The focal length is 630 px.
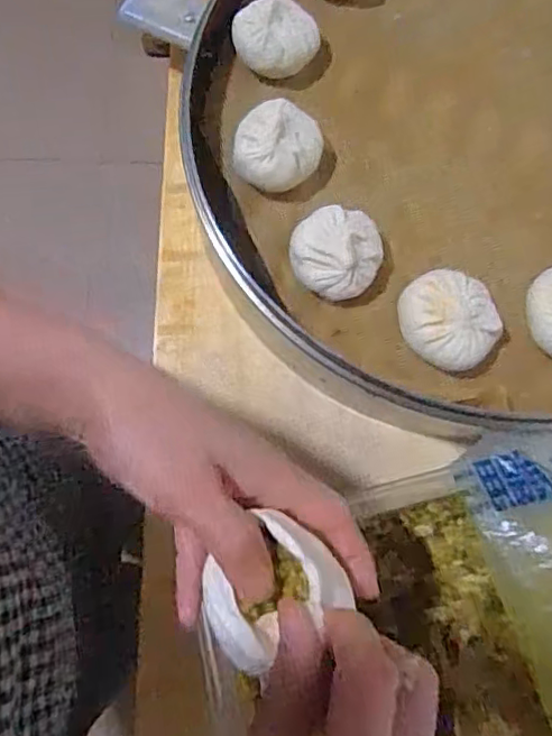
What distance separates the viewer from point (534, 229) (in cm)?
43.8

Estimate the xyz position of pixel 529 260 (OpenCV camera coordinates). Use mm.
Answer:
(173, -80, 433)

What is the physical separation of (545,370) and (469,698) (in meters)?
0.20

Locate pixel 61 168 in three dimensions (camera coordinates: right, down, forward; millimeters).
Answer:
(-478, -456, 1335)

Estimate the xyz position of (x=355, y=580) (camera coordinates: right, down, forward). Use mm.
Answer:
(34, 85, 297)

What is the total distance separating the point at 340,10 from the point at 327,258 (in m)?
0.23

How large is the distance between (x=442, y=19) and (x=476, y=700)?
1.487 feet

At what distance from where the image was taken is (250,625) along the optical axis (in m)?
0.27

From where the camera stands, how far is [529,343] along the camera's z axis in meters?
0.43

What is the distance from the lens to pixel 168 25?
46.9 centimetres

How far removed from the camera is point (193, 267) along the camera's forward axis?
1.635ft

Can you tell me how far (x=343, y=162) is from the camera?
0.44m

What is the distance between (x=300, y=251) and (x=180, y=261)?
0.14 meters

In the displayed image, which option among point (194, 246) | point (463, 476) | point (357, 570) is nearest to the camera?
point (357, 570)

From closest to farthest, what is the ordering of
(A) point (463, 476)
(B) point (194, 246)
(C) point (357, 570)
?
(C) point (357, 570) → (A) point (463, 476) → (B) point (194, 246)

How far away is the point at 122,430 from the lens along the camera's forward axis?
0.850ft

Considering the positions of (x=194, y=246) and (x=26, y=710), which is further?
(x=194, y=246)

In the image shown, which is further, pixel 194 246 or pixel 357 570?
pixel 194 246

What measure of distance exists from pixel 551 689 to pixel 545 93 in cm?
38.9

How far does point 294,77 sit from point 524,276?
0.22m

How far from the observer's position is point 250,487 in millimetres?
276

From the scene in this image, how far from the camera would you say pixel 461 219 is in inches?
17.36
